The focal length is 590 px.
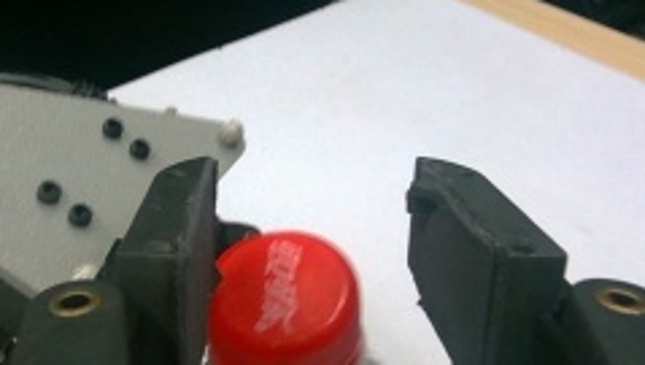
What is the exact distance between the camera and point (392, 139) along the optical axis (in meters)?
0.44

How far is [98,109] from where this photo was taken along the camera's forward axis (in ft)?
0.38

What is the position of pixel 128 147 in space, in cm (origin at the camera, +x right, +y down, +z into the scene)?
(-4.0, -0.7, 11.7)

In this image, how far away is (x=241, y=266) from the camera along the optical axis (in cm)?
11.8

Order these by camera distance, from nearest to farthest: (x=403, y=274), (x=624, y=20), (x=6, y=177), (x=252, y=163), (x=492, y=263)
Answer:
(x=492, y=263)
(x=6, y=177)
(x=403, y=274)
(x=252, y=163)
(x=624, y=20)

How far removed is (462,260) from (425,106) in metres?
0.40

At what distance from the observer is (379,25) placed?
56.3cm

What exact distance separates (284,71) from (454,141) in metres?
0.16

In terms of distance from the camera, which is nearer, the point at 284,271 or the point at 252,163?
the point at 284,271

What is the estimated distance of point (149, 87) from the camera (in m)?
0.49

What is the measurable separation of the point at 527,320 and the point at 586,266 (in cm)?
30.5

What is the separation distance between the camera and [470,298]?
3.26 inches

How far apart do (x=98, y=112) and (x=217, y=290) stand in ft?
0.14

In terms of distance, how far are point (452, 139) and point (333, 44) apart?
0.528 feet

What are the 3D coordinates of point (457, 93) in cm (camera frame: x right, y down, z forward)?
(10.7, -7.2, 48.3)

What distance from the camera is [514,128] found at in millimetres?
450

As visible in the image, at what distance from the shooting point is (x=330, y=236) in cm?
36.9

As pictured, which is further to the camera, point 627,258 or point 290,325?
point 627,258

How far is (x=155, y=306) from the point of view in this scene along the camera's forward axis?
7.1 cm

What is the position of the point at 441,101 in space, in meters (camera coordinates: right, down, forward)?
(0.093, -0.064, 0.475)

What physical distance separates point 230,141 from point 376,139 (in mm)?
313

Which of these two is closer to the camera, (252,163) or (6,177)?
(6,177)

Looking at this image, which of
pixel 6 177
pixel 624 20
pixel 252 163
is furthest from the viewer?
pixel 624 20
